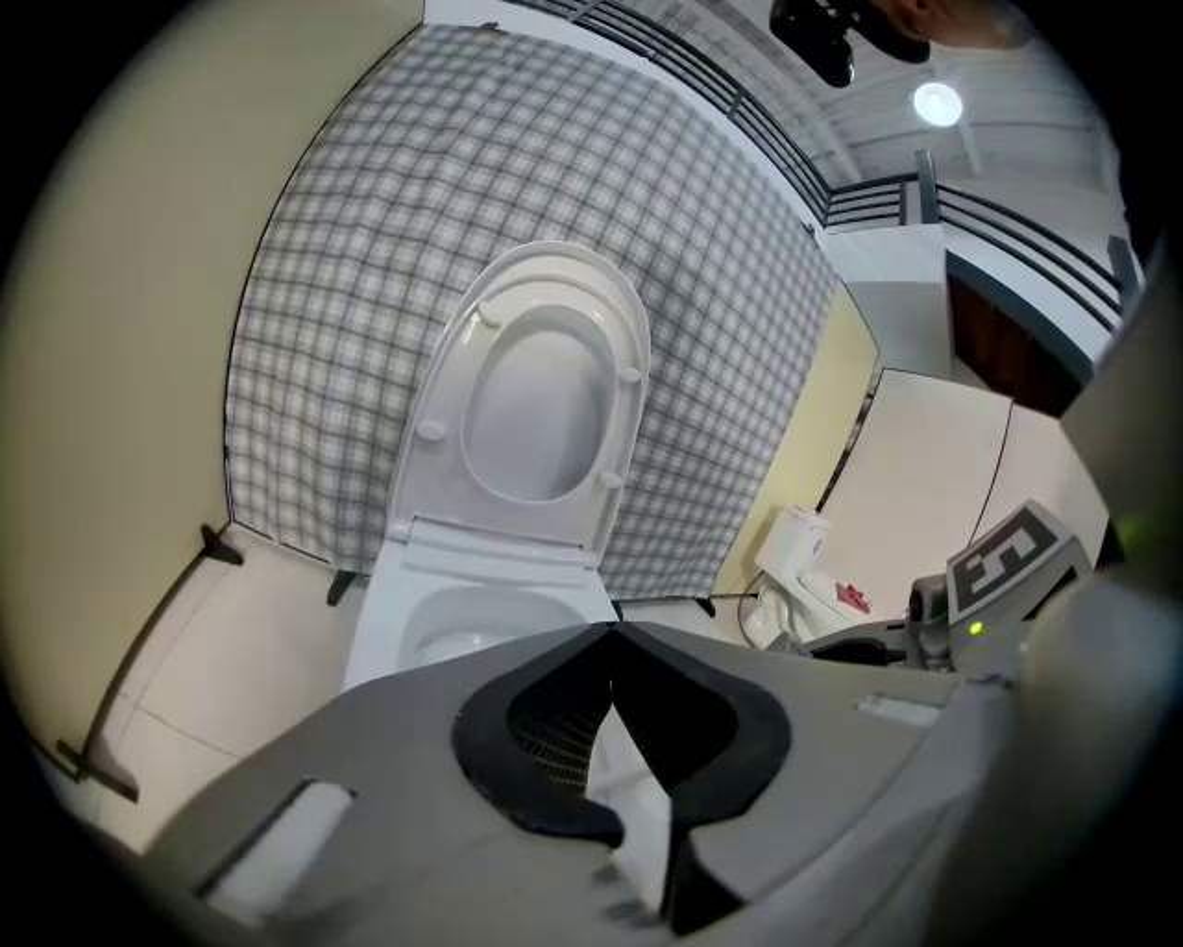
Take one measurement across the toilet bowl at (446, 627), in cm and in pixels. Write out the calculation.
True size ~ 37.1 cm
Opposite edges: (399, 451), (618, 505)
Apparent size = sqrt((618 - 399)**2 + (505 - 451)**2) = 226 px
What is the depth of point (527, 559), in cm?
44.8
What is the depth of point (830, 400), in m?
1.132
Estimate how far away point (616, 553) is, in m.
0.946
